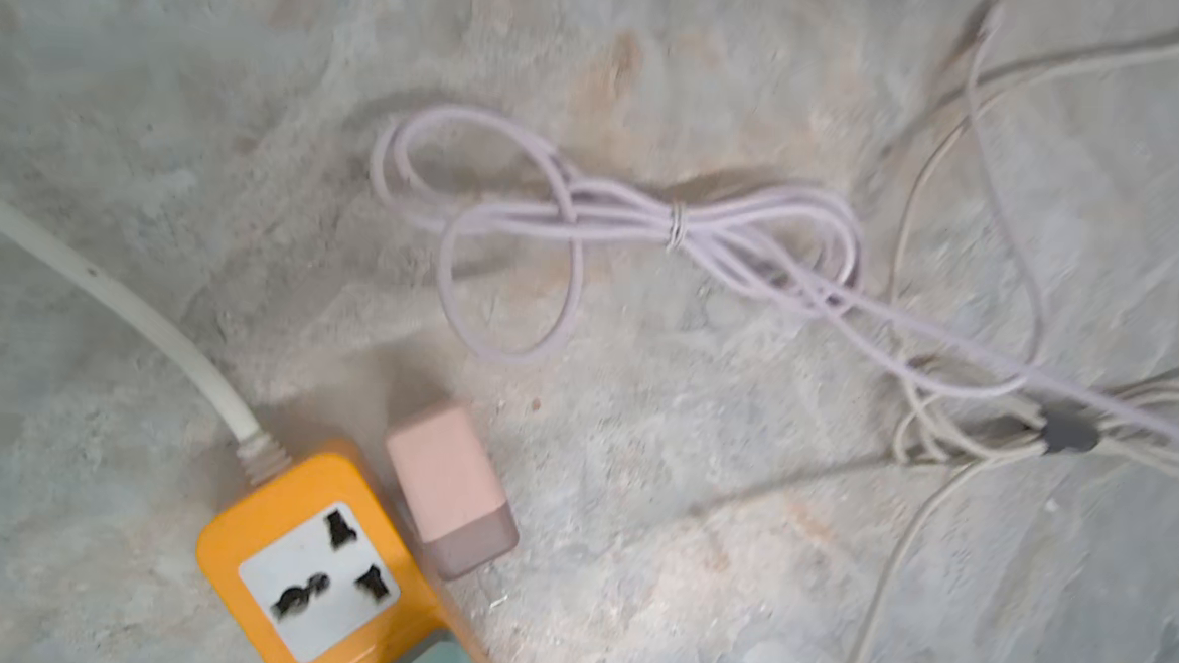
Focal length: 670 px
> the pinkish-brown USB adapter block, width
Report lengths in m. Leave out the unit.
0.026
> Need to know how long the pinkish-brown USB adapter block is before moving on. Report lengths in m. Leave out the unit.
0.044
